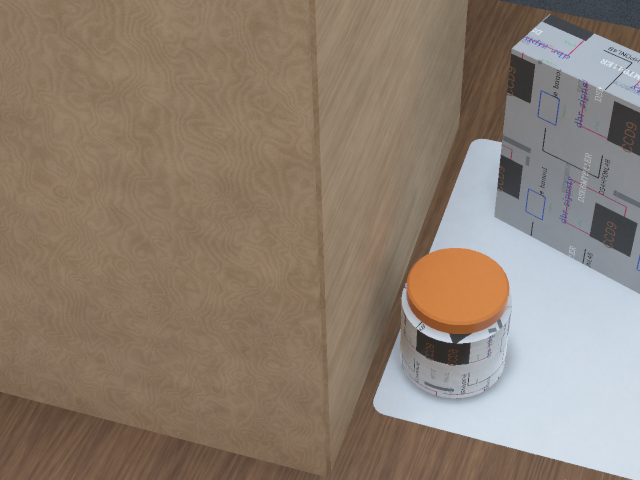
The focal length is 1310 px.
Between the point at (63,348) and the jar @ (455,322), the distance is 304 millimeters.
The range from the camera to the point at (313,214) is 818 millimeters.
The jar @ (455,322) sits 1013 millimeters from the camera.
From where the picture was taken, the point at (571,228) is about 1161 millimeters away.
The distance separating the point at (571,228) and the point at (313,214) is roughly 410 millimeters.
